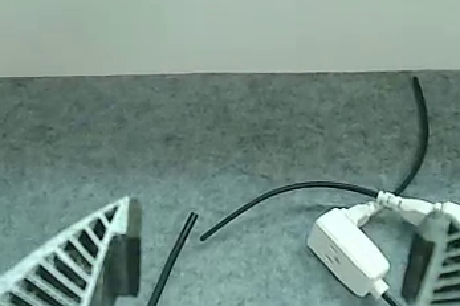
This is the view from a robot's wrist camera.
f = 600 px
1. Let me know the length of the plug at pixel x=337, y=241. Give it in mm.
57mm
